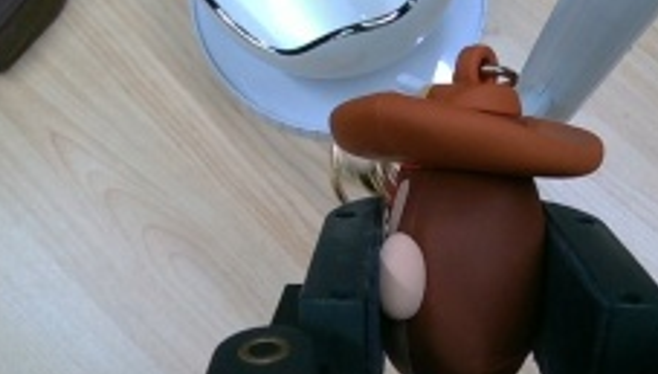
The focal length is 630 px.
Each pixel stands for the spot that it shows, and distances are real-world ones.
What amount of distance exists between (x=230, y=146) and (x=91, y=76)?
89 mm

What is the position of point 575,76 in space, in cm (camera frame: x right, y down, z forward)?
(5.9, -2.7, 14.7)

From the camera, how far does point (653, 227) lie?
13.38 inches

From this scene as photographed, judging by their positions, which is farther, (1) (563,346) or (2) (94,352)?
(2) (94,352)

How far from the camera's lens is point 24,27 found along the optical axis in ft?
1.223

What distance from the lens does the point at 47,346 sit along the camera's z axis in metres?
0.349

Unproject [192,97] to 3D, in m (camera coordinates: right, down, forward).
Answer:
(-0.076, -0.050, 0.375)

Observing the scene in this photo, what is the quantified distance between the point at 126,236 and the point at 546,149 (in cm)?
31.1

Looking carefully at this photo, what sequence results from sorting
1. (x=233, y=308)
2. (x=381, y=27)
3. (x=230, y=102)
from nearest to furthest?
(x=381, y=27) → (x=233, y=308) → (x=230, y=102)

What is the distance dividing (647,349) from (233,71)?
0.317 m

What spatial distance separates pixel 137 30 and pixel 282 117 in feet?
0.341

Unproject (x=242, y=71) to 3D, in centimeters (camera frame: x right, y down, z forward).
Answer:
(-4.6, -6.3, 36.2)

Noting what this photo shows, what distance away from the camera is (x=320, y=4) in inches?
14.21

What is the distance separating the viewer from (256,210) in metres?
0.358

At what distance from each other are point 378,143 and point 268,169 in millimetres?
275

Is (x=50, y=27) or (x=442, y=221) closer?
(x=442, y=221)

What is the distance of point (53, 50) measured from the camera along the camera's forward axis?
38.7 cm

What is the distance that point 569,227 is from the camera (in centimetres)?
9.2

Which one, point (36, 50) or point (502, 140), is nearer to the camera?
point (502, 140)

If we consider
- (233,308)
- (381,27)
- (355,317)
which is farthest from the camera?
(233,308)

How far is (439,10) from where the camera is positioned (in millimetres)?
300

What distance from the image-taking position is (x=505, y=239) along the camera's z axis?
3.48 inches

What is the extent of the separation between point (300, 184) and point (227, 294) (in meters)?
0.072
